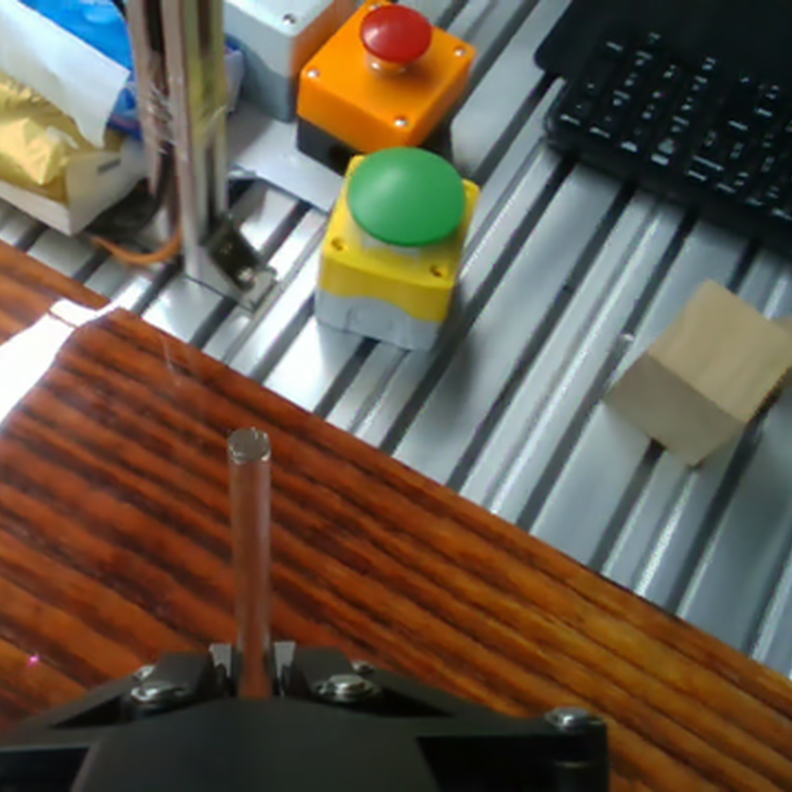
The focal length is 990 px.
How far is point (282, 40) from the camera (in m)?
0.57
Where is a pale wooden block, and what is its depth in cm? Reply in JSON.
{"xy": [707, 368], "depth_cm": 49.2}
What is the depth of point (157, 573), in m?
0.49
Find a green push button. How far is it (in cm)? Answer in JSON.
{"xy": [399, 234], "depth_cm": 48.9}
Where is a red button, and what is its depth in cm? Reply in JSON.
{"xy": [386, 80], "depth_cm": 55.7}
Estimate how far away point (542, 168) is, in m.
0.62
